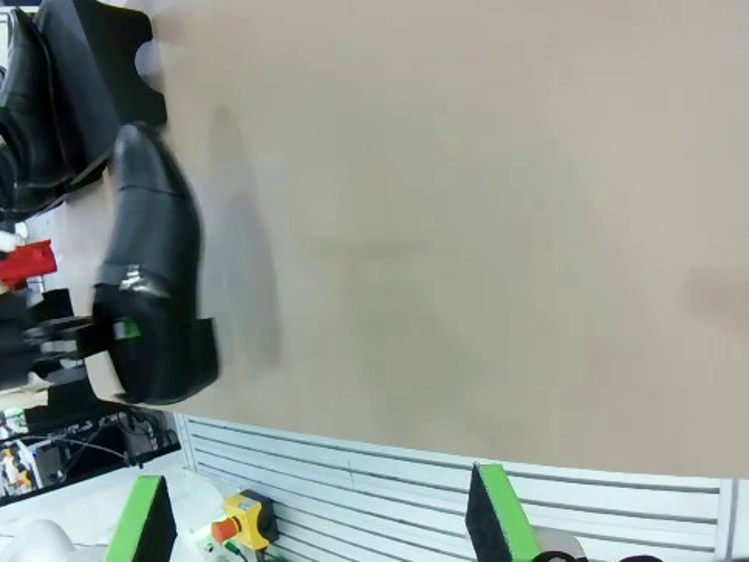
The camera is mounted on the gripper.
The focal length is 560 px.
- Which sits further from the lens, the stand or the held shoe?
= stand
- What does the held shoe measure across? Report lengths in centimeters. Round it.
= 9
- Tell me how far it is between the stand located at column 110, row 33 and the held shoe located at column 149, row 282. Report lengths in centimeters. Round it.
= 35
